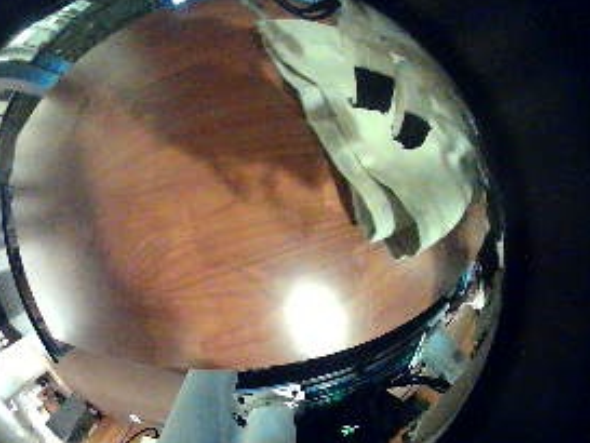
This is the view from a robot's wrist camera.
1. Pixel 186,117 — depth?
~0.111 m
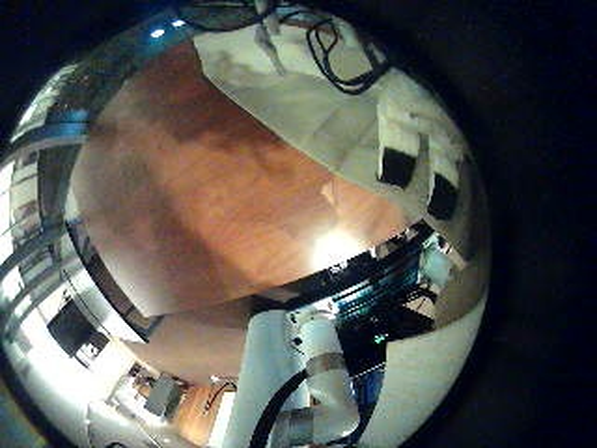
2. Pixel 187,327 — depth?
~1.649 m
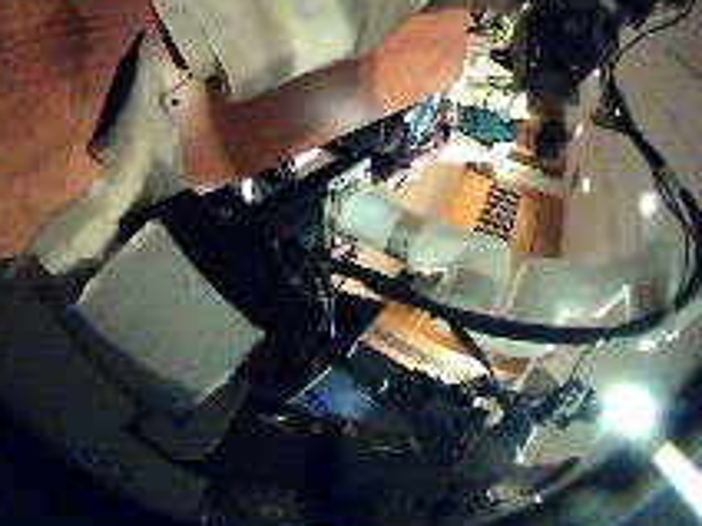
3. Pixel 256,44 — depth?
~0.112 m
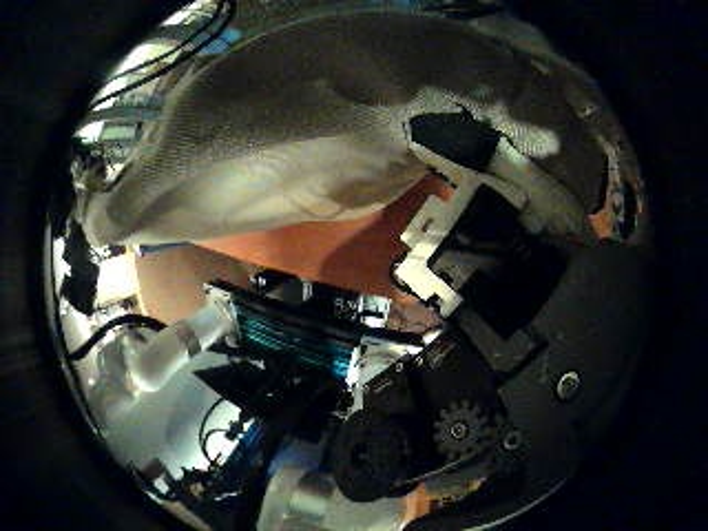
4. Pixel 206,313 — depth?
~0.336 m
